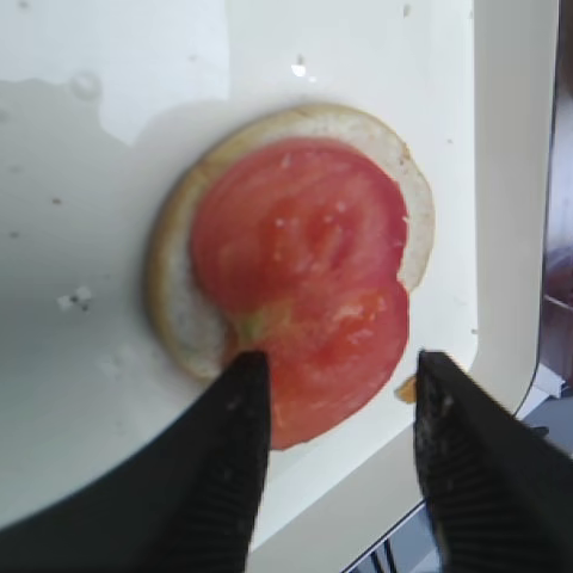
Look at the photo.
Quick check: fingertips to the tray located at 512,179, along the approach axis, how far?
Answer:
About 9.4 cm, forward only.
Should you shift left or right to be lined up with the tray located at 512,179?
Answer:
Right.
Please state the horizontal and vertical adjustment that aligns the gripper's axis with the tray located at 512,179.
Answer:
Move 5.9 cm to the right and 2.2 cm up.
